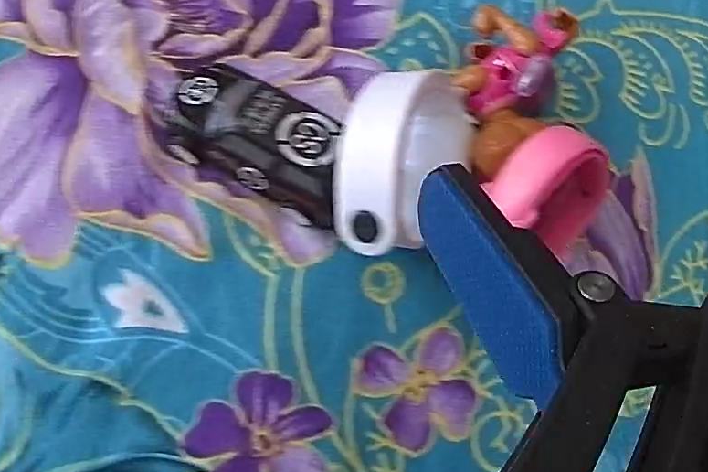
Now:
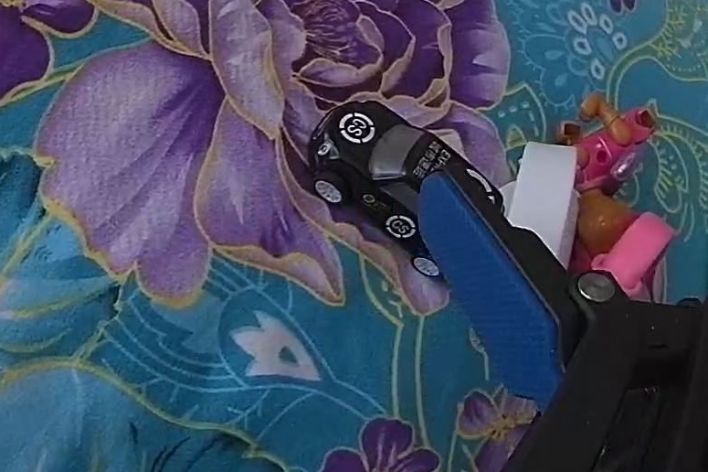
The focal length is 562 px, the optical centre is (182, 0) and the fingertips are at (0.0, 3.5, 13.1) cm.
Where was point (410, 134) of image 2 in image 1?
[247, 87]
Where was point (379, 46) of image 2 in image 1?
[246, 10]
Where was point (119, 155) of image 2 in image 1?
[5, 148]
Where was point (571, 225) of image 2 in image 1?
[465, 157]
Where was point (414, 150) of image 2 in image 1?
[244, 102]
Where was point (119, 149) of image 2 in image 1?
[5, 143]
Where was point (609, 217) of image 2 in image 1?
[501, 139]
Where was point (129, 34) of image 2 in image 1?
[11, 48]
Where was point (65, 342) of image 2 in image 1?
out of view
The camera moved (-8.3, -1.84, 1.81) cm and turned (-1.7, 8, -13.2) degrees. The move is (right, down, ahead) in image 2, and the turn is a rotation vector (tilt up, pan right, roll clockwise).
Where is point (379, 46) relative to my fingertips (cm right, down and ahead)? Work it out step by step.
In image 1: (246, 10)
Lens distortion: small
Without the rotation = (246, 10) rotated by (1.7, -8, 13.2) degrees = (166, -1)
Shift in x = 166 - 379 = -213 px
Pixels from centre = 166 - 182 = -16 px
Depth = (focal length * move right - pixels from centre * move ahead) / shift = (562 * (-8.3) - (-16) * 1.81) / (-213) = (-4664.6 - (-28.96)) / (-213) = -4635.64 / (-213) = 21.8 cm
Right of the camera ≈ 8.0 cm
Down from the camera ≈ 1.8 cm
From the fingertips = (right, down, depth) - fingertips = (8.0, 1.8, 21.8) - (0.0, 3.5, 13.1) = (8.0, -1.7, 8.7) cm
Between the fingers? no
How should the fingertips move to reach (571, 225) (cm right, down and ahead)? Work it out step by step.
In image 1: (465, 157)
Lens distortion: too large to triangulate
Estimated depth ≈ 14.5 cm
Right of the camera ≈ 13.1 cm
Down from the camera ≈ 7.6 cm
From the fingertips = (right, down, depth) - fingertips = (13.1, 7.6, 14.5) - (0.0, 3.5, 13.1) = (13.1, 4.1, 1.4) cm
Between the fingers? no
